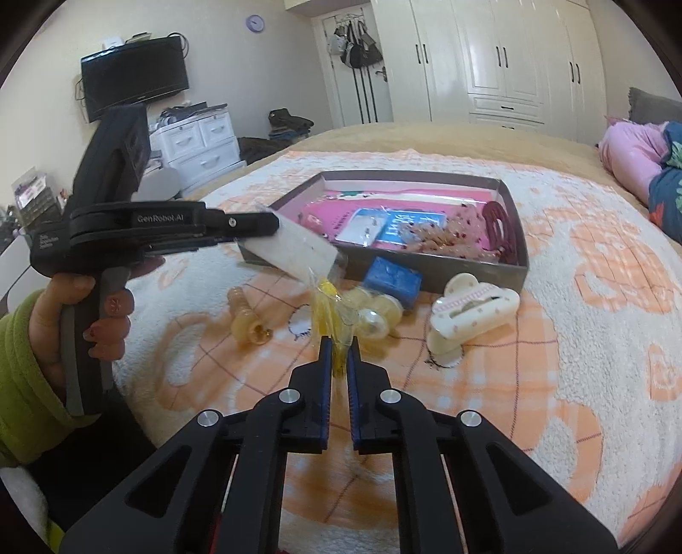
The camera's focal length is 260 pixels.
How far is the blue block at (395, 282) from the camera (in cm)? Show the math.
Real size ~ 4.1 cm
Edges: (369, 269), (418, 293)
Apparent size = sqrt((418 - 369)**2 + (293 - 269)**2) = 55 px
Distance = focal length * real size / apparent size = 260 * 4.1 / 55 = 19.4 cm
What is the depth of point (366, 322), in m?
0.163
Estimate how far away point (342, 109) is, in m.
2.915
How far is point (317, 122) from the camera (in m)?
2.811
